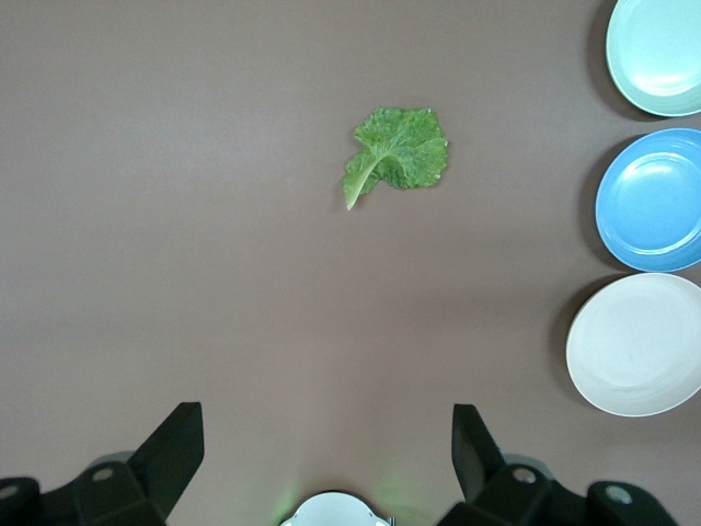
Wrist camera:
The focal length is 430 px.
Is the spot at pixel (670, 156) further away from the camera than the spot at pixel (185, 481)? (Y/N)
Answer: Y
Can you tell how far the table at pixel (330, 437) is from the camera in centimeters? A rough figure will do. Write numbers in words.
Answer: sixty-nine centimetres
Judging from the image, how far is the table at pixel (330, 437) from the spot at pixel (398, 454) in centimeters? A rough figure will do. Write numbers in words.
Answer: eleven centimetres
How much distance separates the camera from the spot at pixel (33, 197) in centimeters? A rough figure will do. Write numbers in words.
Answer: sixty-two centimetres
How much distance separates the camera from the spot at pixel (658, 409) in centimeters? A rough figure will do. Write numbers in words.
Answer: sixty-four centimetres
Tell me how far it is between the spot at pixel (319, 189) and the spot at pixel (64, 80). [centimeters] A rough figure will do. Write numbers in words.
Answer: thirty-eight centimetres
Find the distance between the spot at pixel (64, 80) and the camera. [centimeters] A rough figure will do. Write numbers in words.
Answer: fifty-nine centimetres
